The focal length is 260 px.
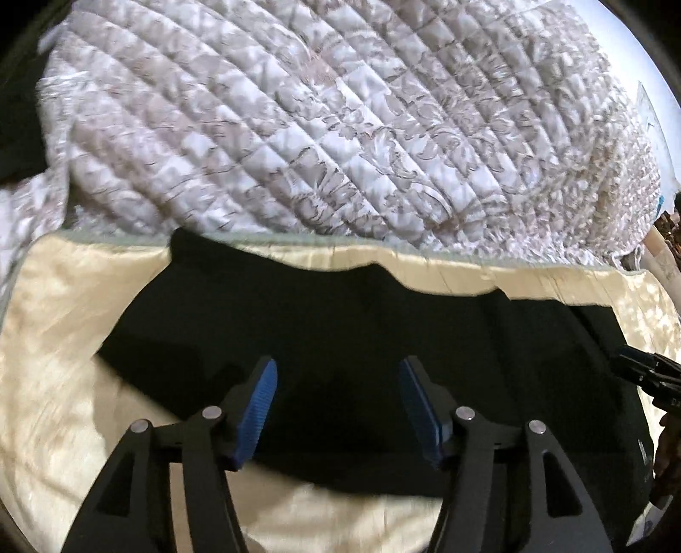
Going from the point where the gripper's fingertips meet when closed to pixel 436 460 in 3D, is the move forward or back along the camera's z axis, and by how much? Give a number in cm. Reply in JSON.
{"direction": "back", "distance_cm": 6.7}

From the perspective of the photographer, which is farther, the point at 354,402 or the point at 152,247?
the point at 152,247

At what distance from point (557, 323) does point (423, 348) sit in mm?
186

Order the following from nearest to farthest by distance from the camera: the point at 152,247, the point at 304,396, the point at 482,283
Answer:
the point at 304,396, the point at 152,247, the point at 482,283

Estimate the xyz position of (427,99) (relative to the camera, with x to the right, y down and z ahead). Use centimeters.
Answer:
(9.5, -19.9, 20.5)

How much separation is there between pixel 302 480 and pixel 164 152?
0.293 m

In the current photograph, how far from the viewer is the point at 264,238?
24.4cm

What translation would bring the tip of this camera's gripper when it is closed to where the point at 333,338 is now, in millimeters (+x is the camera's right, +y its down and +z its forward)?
(-1, -3, 43)

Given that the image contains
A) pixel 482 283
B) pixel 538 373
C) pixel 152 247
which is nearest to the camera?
pixel 538 373

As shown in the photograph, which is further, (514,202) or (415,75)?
(514,202)

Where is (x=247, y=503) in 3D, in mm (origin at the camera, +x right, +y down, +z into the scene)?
(-53, 127, 112)

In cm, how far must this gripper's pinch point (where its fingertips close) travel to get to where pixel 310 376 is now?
3.6

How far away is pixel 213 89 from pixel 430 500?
36.3 centimetres

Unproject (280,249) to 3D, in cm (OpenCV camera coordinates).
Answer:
(-5.2, -3.9, 23.8)

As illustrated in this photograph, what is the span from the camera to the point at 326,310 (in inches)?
7.36

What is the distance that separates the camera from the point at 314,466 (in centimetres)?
12.6

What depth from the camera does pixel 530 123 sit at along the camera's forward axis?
0.633ft

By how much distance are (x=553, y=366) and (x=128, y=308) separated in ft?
1.237

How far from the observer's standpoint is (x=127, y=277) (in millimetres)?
178

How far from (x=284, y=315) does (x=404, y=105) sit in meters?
0.233

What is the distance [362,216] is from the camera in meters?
0.265

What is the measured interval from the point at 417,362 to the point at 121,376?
18.7 centimetres

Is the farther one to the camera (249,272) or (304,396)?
(249,272)

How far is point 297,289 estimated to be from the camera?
0.641 feet

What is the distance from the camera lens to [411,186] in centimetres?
25.1

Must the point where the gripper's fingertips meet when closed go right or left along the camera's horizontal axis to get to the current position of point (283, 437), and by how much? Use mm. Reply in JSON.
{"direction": "left", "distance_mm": 30}

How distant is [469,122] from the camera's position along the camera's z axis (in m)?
0.214
